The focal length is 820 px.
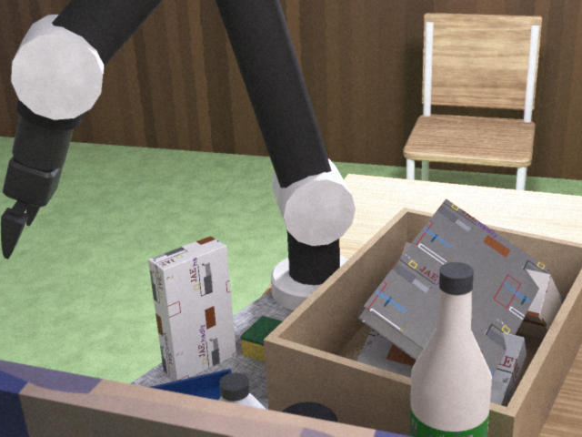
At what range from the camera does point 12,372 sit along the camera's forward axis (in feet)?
1.288

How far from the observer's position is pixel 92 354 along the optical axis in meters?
2.642

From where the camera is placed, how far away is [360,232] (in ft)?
4.792

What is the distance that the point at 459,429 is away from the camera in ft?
2.496

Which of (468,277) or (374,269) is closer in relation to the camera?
(468,277)

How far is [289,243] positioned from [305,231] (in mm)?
66

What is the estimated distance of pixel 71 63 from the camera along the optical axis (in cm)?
97.8

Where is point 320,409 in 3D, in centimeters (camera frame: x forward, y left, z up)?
(85.6, -3.1, -19.8)

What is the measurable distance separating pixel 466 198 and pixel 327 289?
600 millimetres

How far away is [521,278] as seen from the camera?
1013mm

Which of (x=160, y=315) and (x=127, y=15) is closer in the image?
(x=127, y=15)

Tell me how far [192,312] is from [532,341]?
0.470 metres

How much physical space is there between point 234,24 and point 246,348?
0.432m

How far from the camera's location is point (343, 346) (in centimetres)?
114.1

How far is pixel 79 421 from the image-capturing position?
0.373m

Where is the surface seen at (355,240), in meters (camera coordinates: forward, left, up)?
(1.434, -0.112, -0.039)

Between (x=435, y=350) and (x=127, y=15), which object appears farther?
(x=127, y=15)
